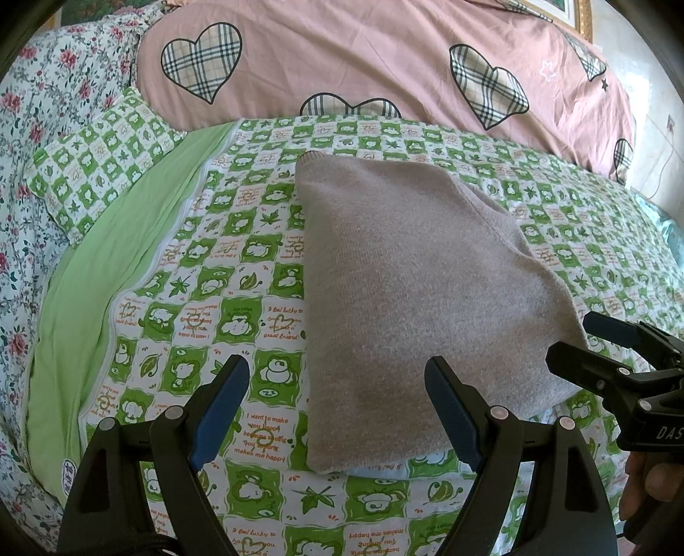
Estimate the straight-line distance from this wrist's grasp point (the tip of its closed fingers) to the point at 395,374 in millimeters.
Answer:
48

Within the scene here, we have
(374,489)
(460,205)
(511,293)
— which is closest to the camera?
(374,489)

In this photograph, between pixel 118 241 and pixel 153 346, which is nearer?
pixel 153 346

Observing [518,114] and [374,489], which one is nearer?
[374,489]

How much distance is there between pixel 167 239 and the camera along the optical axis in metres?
0.303

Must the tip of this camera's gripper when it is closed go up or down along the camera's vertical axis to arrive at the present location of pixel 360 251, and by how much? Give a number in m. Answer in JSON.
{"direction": "up", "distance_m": 0.063}

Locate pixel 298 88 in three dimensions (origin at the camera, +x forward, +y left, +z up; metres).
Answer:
(0.423, 0.079, 0.406)

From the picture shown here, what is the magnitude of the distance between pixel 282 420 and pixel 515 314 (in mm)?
198

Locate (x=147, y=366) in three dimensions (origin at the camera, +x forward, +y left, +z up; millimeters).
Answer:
(191, 176, -73)

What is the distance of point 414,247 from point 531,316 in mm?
118

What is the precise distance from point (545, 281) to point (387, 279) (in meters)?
0.158

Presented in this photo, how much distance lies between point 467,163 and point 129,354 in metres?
0.567

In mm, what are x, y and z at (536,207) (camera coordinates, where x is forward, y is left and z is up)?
(338, -337, 136)

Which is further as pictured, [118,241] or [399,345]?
[118,241]

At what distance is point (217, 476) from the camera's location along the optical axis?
0.454 feet

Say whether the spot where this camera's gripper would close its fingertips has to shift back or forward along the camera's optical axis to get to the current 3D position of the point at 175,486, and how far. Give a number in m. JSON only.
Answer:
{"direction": "back", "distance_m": 0.090}

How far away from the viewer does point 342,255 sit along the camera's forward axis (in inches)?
8.15

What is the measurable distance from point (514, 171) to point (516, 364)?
41.6 centimetres

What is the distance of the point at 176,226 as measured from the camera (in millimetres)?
318

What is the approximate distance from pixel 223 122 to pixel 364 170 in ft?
1.400

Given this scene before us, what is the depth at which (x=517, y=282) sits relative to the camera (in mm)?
193

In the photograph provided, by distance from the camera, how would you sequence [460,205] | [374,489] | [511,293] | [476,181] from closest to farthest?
[374,489] < [511,293] < [460,205] < [476,181]

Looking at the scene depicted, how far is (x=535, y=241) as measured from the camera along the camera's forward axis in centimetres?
29.9

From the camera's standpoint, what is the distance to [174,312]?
0.741 ft

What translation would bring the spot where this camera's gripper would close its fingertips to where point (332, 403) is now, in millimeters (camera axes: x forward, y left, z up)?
(26, 3, -38)

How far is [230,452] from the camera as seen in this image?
15.2 cm

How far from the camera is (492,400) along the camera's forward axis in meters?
0.142
